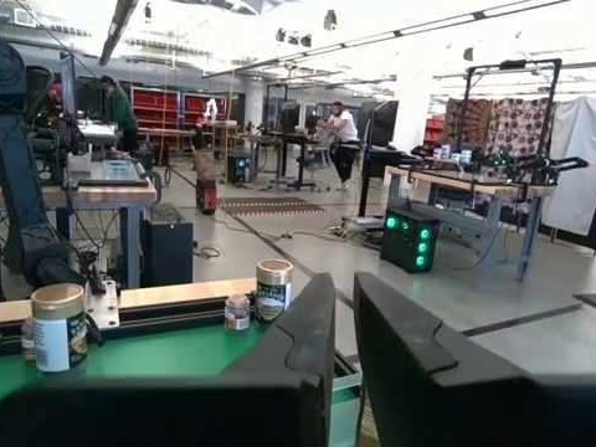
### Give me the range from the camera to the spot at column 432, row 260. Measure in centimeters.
About 359.6 cm from the camera.

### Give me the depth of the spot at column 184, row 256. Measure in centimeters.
Maybe 243.7 cm.

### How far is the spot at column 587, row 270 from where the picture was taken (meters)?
It's about 3.906 m away.

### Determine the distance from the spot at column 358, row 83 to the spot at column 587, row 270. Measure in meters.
I'd say 3.470 m.

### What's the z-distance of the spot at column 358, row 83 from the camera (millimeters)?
Around 5430 mm.

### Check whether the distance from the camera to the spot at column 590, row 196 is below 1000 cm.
Yes

